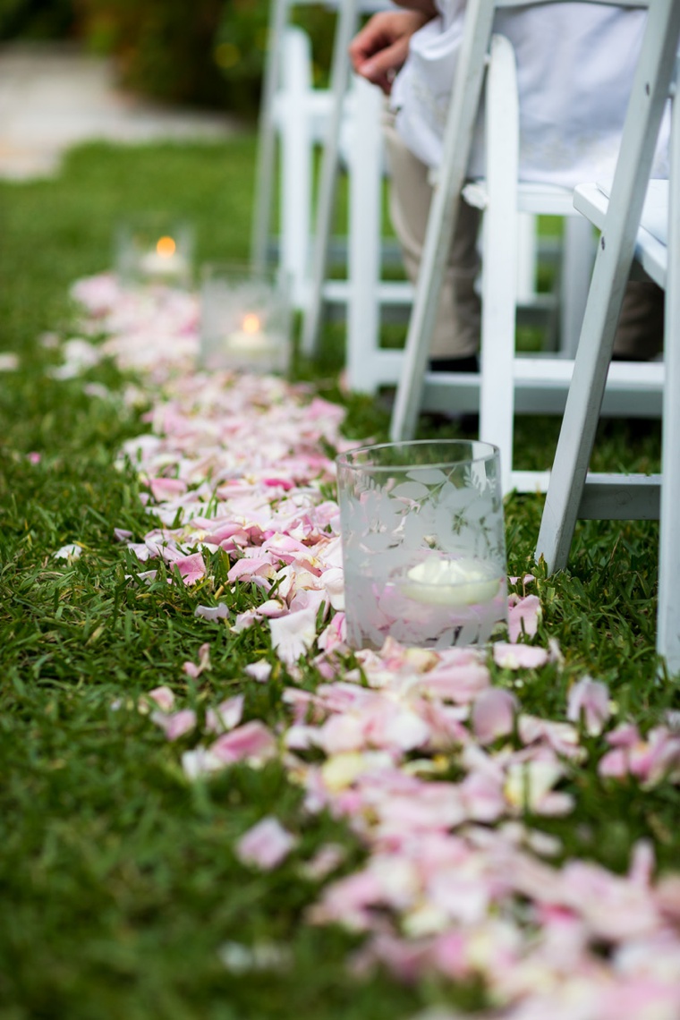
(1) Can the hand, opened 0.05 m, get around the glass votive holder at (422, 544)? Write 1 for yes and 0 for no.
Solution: 0
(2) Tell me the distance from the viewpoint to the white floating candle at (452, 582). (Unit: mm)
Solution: 1412
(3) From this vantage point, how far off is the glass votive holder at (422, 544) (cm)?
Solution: 146.0
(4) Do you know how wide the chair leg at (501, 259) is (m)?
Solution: 0.032
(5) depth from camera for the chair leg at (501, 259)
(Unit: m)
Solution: 1.821
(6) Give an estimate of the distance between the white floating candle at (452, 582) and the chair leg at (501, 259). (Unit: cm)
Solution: 50.9
